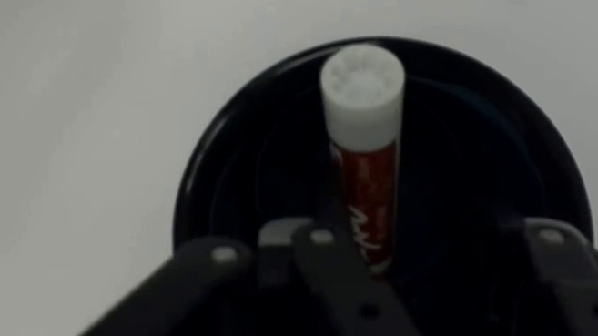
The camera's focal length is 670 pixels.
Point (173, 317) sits 10.2 centimetres from the camera.
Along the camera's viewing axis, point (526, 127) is 17.3 centimetres out.
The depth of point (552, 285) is 10.7 centimetres.
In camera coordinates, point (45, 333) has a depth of 27.3 centimetres.
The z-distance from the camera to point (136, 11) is 24.8 centimetres.
